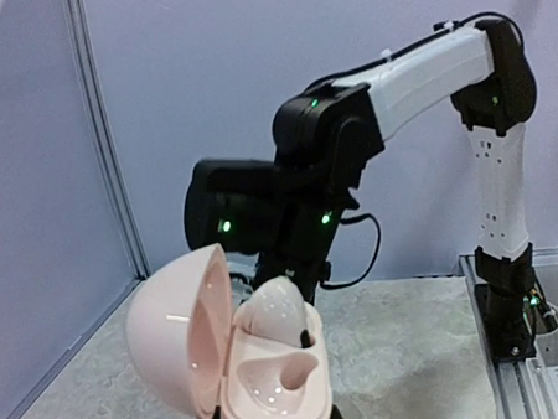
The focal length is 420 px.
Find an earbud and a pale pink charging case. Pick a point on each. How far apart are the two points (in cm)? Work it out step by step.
Earbud: pixel (274, 310), depth ≈ 8.7 cm
Pale pink charging case: pixel (200, 361), depth ≈ 7.1 cm
Offset in the image plane ≈ 1.4 cm
Depth offset = 8.7 - 7.1 = 1.6 cm
Straight-line distance = sqrt(offset in the image plane^2 + depth offset^2) = sqrt(1.4^2 + 1.6^2) = 2.1 cm
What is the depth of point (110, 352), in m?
0.700
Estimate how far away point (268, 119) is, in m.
0.794
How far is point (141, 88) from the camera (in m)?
0.834
